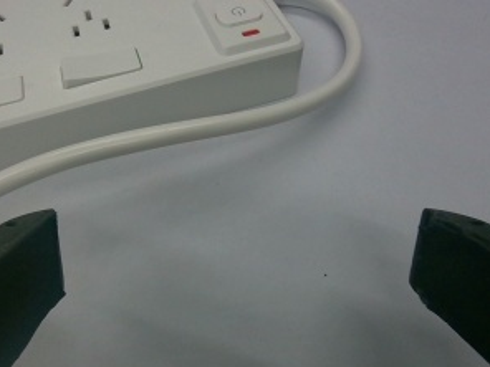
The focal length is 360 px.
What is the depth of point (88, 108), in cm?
12.9
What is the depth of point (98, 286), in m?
0.118
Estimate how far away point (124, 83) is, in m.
0.131
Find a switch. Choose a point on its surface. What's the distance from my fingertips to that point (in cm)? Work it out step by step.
Where the fingertips would meet: at (229, 219), depth ≈ 11.2 cm
Switch: at (95, 66), depth ≈ 13.4 cm
Ahead = object depth - fingertip depth = 13.4 - 11.2 = 2.2 cm
Right of the fingertips ≈ -4.9 cm
Down from the fingertips ≈ -5.6 cm
Total distance = √(ahead² + right² + down²) = √(2.2² + (-4.9)² + (-5.6)²) = 7.8 cm
